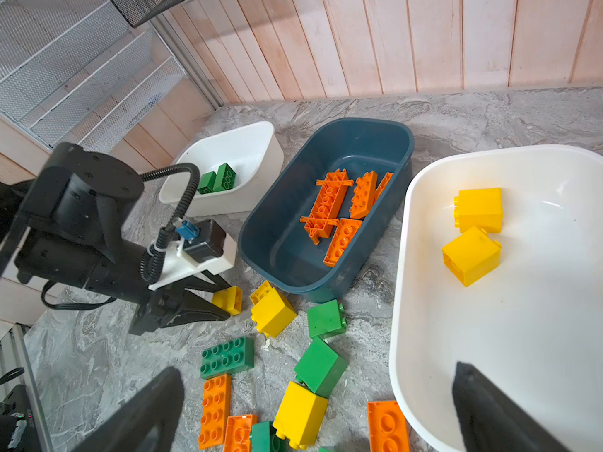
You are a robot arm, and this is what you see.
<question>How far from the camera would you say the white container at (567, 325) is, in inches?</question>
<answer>That's 9.0in.</answer>
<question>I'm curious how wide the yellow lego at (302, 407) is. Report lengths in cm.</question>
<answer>About 4.2cm across.</answer>
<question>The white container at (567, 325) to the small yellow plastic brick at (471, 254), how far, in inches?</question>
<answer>Estimated: 3.4in.</answer>
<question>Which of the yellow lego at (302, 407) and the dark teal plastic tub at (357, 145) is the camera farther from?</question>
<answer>The dark teal plastic tub, I'd say.</answer>
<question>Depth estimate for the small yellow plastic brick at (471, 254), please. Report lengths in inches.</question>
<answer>10.3in, roughly.</answer>
